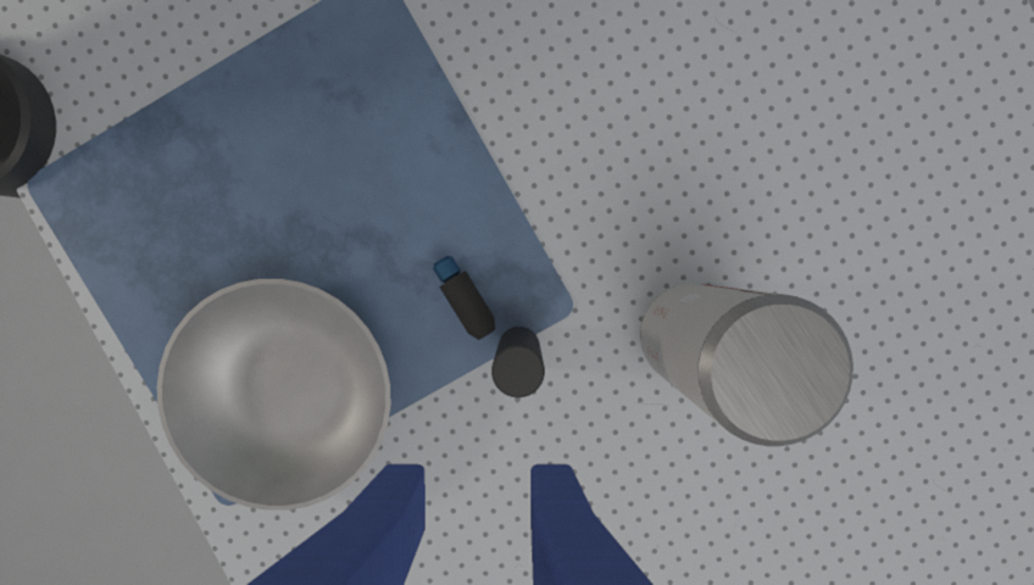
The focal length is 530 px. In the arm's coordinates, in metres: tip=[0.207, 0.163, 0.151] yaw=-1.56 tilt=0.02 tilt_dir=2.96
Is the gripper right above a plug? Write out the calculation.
Plug: at (465, 299)
Spot straight below the gripper: (502, 368)
Error right in the image ≈ -0.026 m
Error up in the image ≈ 0.031 m
Image right, in the arm's axes = (cos(yaw), sin(yaw)) = (cos(-1.56), sin(-1.56)) = (0.011, -1.000)
Image up, in the arm's axes = (-sin(yaw), cos(yaw)) = (1.000, 0.011)
Move = error right * image right + error up * image up = -0.026 * (0.011, -1.000) + 0.031 * (1.000, 0.011) = (0.031, 0.026) m
Goal = tip + move = (0.207, 0.163) + (0.031, 0.026) = (0.238, 0.189) m
Length of the move = sqrt(0.031^2 + 0.026^2) = 0.040 m
Lined up (within 0.02 m)? 0.040 >= 0.02, so no
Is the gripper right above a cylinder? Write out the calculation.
Cylinder: at (518, 363)
Spot straight below the gripper: (502, 368)
Error right in the image ≈ 0.008 m
Error up in the image ≈ 0.003 m
Image right, in the arm's axes = (cos(yaw), sin(yaw)) = (cos(-1.56), sin(-1.56)) = (0.011, -1.000)
Image up, in the arm's axes = (-sin(yaw), cos(yaw)) = (1.000, 0.011)
Move = error right * image right + error up * image up = 0.008 * (0.011, -1.000) + 0.003 * (1.000, 0.011) = (0.003, -0.008) m
Goal = tip + move = (0.207, 0.163) + (0.003, -0.008) = (0.210, 0.155) m
Length of the move = sqrt(0.003^2 + (-0.008)^2) = 0.009 m
Lined up (within 0.02 m)? 0.009 < 0.02, so yes
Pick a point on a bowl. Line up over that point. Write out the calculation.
Bowl: at (273, 394)
Spot straight below the gripper: (502, 368)
Error right in the image ≈ -0.152 m
Error up in the image ≈ -0.032 m
Image right, in the arm's axes = (cos(yaw), sin(yaw)) = (cos(-1.56), sin(-1.56)) = (0.011, -1.000)
Image up, in the arm's axes = (-sin(yaw), cos(yaw)) = (1.000, 0.011)
Move = error right * image right + error up * image up = -0.152 * (0.011, -1.000) + (-0.032) * (1.000, 0.011) = (-0.034, 0.152) m
Goal = tip + move = (0.207, 0.163) + (-0.034, 0.152) = (0.173, 0.315) m
Length of the move = sqrt((-0.034)^2 + 0.152^2) = 0.156 m
Lined up before the move (within 0.02 m)? 0.156 >= 0.02, so no
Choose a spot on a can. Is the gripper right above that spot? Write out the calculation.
Can: at (751, 360)
Spot straight below the gripper: (502, 368)
Error right in the image ≈ 0.106 m
Error up in the image ≈ 0.013 m
Image right, in the arm's axes = (cos(yaw), sin(yaw)) = (cos(-1.56), sin(-1.56)) = (0.011, -1.000)
Image up, in the arm's axes = (-sin(yaw), cos(yaw)) = (1.000, 0.011)
Move = error right * image right + error up * image up = 0.106 * (0.011, -1.000) + 0.013 * (1.000, 0.011) = (0.014, -0.106) m
Goal = tip + move = (0.207, 0.163) + (0.014, -0.106) = (0.221, 0.057) m
Length of the move = sqrt(0.014^2 + (-0.106)^2) = 0.107 m
Lined up (within 0.02 m)? 0.107 >= 0.02, so no
